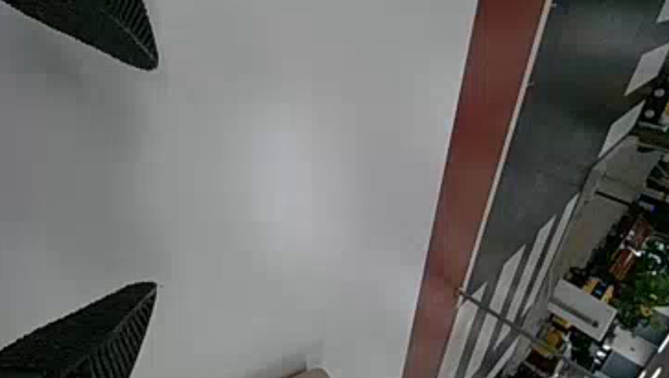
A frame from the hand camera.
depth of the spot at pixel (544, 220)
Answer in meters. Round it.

4.9 m

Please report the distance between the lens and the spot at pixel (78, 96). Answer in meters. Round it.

0.2 m

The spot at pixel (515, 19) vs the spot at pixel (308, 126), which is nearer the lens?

the spot at pixel (308, 126)

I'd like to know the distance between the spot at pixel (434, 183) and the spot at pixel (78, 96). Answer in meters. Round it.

0.4 m

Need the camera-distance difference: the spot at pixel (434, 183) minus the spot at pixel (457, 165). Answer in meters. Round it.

-2.0 m

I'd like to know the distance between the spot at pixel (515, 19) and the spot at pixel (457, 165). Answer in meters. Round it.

0.9 m

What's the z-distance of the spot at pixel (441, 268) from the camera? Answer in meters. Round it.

3.1 m

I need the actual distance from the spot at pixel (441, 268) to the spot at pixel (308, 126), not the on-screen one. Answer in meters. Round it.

3.0 m

